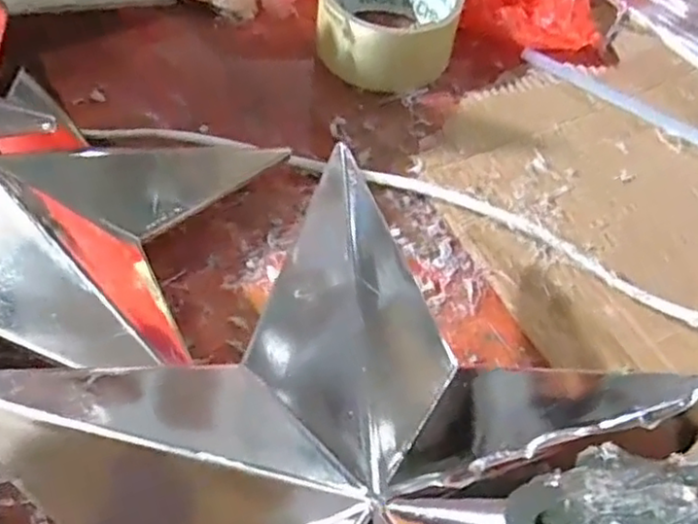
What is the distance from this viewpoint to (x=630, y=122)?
0.40 meters

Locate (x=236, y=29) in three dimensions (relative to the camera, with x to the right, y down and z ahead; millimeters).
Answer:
(-71, -146, 422)

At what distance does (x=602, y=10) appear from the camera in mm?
465

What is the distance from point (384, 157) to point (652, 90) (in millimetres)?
187

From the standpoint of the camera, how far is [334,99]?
0.39m

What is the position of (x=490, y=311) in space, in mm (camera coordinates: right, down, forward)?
(68, 24, 319)

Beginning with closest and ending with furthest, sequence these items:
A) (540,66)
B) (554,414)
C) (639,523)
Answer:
(639,523) < (554,414) < (540,66)

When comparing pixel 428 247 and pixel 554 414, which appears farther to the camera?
pixel 428 247

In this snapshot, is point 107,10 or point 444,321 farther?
point 107,10

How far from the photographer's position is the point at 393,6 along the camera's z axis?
1.447 feet

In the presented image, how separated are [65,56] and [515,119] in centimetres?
26.4

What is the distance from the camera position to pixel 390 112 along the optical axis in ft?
1.28

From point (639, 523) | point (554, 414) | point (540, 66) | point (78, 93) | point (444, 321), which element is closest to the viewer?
point (639, 523)

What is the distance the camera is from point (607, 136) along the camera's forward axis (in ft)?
1.28

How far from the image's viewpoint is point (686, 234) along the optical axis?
34.7 centimetres

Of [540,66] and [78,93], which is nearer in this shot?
[78,93]

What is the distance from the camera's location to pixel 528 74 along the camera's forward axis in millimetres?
420

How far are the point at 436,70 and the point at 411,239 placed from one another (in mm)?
127

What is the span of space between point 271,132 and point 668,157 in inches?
8.85

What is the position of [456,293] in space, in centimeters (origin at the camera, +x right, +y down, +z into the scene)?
(5.2, 1.5, 32.4)

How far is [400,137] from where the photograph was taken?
1.247ft

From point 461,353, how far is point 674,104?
0.759ft

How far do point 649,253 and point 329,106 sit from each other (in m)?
0.19
